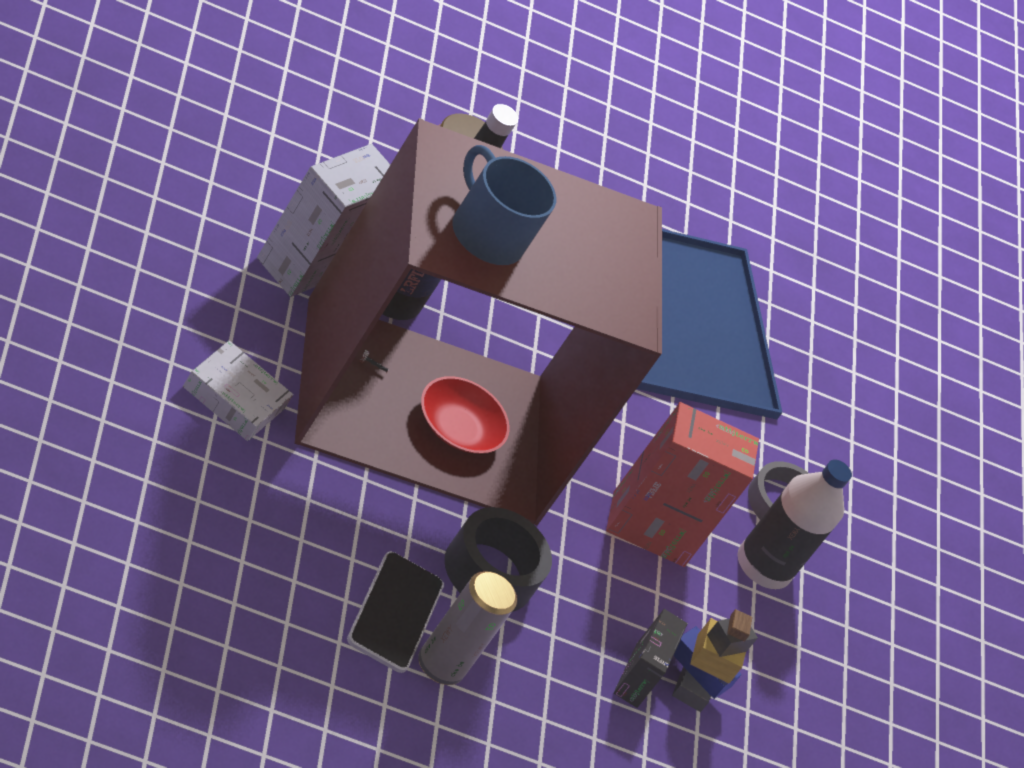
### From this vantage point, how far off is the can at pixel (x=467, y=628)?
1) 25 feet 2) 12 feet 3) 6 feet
2

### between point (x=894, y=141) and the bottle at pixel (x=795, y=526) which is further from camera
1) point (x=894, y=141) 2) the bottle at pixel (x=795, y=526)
1

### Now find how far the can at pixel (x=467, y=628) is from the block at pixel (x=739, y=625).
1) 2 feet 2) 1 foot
2

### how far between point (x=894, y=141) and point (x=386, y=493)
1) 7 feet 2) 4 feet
2

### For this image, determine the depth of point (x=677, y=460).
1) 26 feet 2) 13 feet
2

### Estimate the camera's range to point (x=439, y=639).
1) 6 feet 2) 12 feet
2

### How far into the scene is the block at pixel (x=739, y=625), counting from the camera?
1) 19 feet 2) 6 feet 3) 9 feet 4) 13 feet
4

